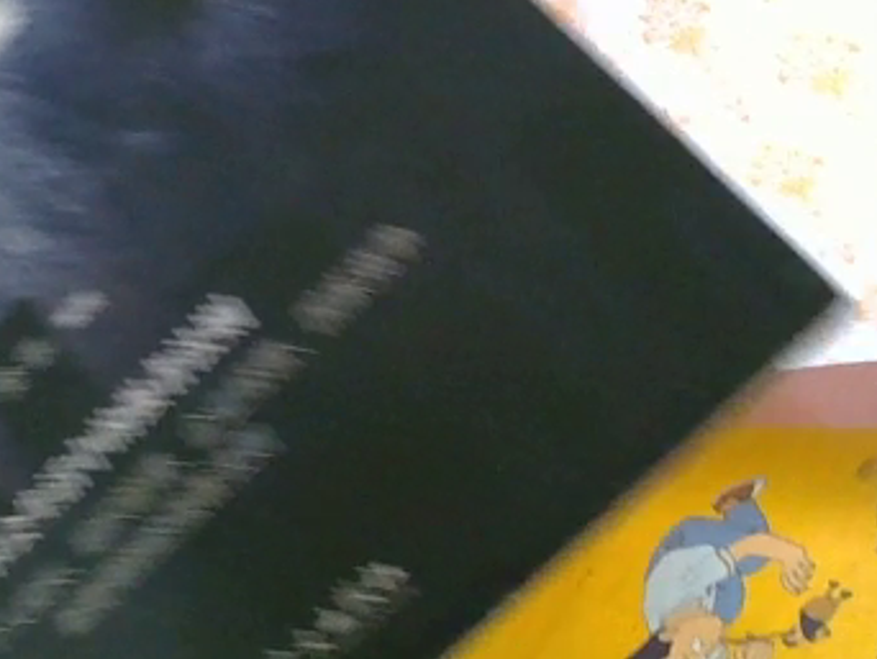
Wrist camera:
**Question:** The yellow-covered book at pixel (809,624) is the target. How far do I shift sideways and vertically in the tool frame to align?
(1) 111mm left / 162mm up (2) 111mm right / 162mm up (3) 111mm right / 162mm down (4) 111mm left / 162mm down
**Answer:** (3) 111mm right / 162mm down

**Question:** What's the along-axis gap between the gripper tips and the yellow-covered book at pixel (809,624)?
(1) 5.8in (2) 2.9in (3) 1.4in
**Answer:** (1) 5.8in

